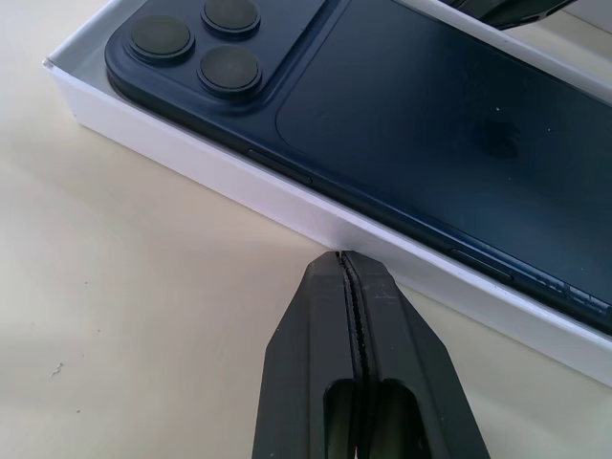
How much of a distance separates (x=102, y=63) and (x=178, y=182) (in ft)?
0.115

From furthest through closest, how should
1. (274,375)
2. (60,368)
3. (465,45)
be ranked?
(465,45) → (60,368) → (274,375)

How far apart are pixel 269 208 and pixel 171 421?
2.17 inches

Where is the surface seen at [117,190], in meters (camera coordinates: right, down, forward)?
(-0.051, -0.011, 0.102)

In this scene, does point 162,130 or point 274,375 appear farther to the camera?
point 162,130

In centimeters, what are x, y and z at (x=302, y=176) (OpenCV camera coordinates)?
(-0.1, -1.3, 8.7)

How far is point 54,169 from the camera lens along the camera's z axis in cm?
10.1

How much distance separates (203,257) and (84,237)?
3.0 cm

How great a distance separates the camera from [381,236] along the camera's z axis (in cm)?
8.8

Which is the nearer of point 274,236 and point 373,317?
point 373,317

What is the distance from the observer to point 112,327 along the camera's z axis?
0.090 metres

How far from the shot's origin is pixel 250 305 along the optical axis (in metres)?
0.097

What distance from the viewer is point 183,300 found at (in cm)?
9.4

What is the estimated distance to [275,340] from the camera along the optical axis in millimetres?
65

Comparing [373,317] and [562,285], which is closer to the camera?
[373,317]

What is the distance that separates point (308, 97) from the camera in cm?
9.4

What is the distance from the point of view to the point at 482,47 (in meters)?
0.120

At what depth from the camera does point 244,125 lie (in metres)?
0.087

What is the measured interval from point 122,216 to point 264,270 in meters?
0.040

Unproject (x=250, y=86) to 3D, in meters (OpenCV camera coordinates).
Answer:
(-0.013, -0.034, 0.089)

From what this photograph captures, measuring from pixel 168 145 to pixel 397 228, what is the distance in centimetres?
6.0

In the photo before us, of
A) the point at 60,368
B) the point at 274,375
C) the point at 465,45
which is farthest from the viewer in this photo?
the point at 465,45
